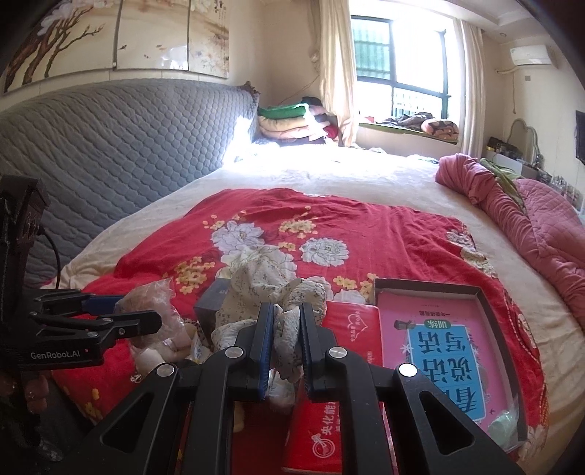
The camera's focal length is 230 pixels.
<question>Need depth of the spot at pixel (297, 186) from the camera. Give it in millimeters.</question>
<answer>845</answer>
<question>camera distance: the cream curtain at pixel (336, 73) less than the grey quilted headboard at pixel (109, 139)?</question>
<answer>No.</answer>
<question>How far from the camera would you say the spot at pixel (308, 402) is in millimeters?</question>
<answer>149</answer>
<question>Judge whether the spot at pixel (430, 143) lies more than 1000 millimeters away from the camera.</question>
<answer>Yes.</answer>
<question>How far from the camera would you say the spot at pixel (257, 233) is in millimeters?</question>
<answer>556</answer>
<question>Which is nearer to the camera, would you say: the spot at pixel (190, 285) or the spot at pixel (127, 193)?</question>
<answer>spot at pixel (190, 285)</answer>
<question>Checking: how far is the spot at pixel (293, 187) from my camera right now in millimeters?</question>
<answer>837</answer>
